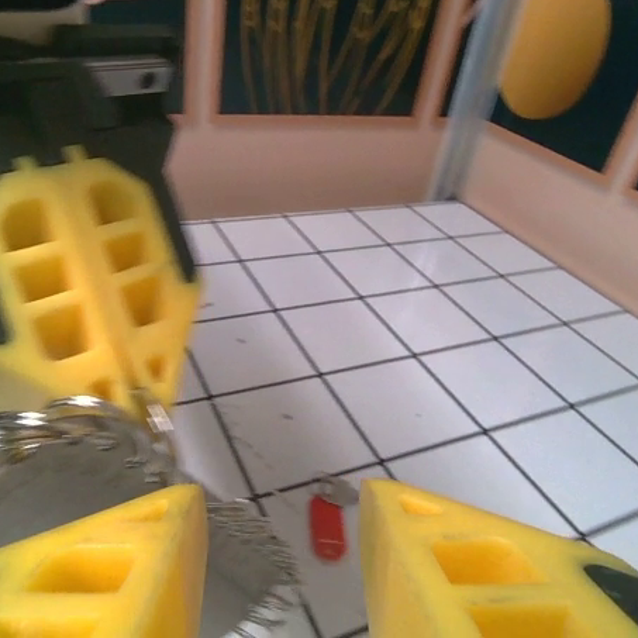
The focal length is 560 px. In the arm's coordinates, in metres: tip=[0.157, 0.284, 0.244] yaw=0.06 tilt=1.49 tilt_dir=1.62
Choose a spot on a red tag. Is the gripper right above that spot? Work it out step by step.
Red tag: pixel (324, 517)
Where the gripper would land: below the image
Offset right in the image ≈ 0.060 m
Offset up in the image ≈ 0.178 m
Image right, in the arm's axes = (cos(yaw), sin(yaw)) = (cos(0.06), sin(0.06)) = (0.998, 0.060)
Image up, in the arm's axes = (-sin(yaw), cos(yaw)) = (-0.060, 0.998)
Move = offset right × image right + offset up × image up = 0.060 × (0.998, 0.060) + 0.178 × (-0.060, 0.998) = (0.049, 0.181) m
Goal = tip + move = (0.157, 0.284) + (0.049, 0.181) = (0.206, 0.465) m
Distance to move = √(0.049² + 0.181²) = 0.188 m
Lined up (within 0.02 m)? 0.188 ≥ 0.02, so no
